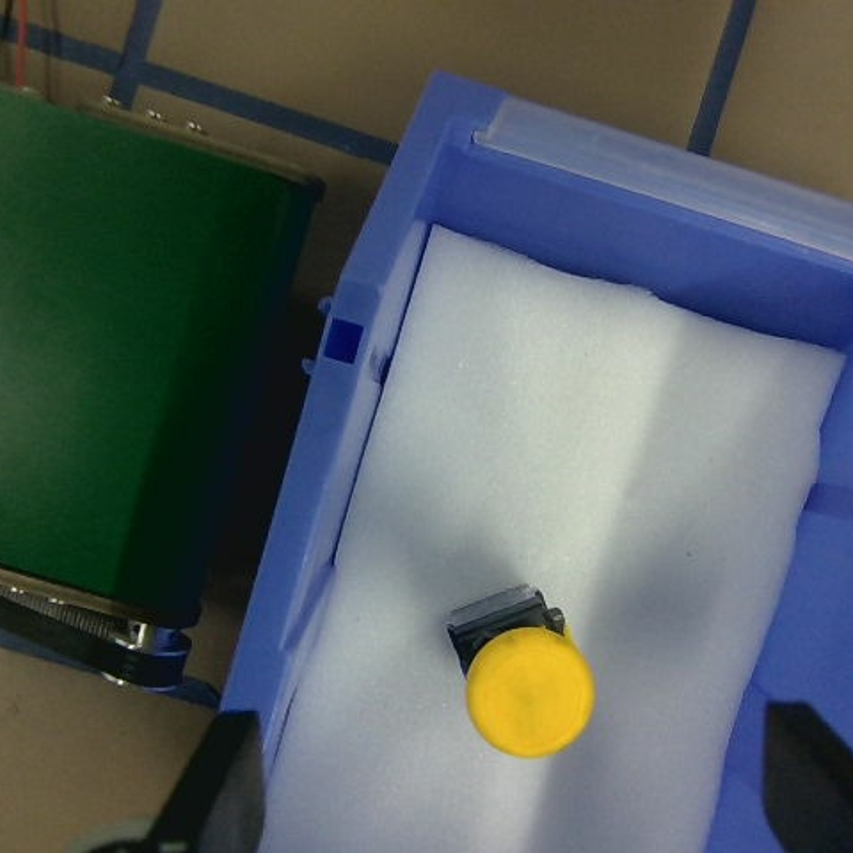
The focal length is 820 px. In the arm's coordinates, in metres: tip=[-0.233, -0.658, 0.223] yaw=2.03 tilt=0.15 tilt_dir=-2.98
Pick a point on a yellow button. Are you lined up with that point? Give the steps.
Yellow button: at (532, 693)
Going straight down, the gripper lands at: (464, 604)
Offset right in the image ≈ 0.018 m
Offset up in the image ≈ -0.021 m
Image right, in the arm's axes = (cos(yaw), sin(yaw)) = (cos(2.03), sin(2.03)) = (-0.443, 0.896)
Image up, in the arm's axes = (-sin(yaw), cos(yaw)) = (-0.896, -0.443)
Move = offset right · image right + offset up · image up = 0.018 · (-0.443, 0.896) + (-0.021) · (-0.896, -0.443) = (0.011, 0.025) m
New position = tip + move = (-0.233, -0.658) + (0.011, 0.025) = (-0.222, -0.633) m
Distance to move = √(0.011² + 0.025²) = 0.027 m
Lined up (within 0.02 m)? 0.027 ≥ 0.02, so no
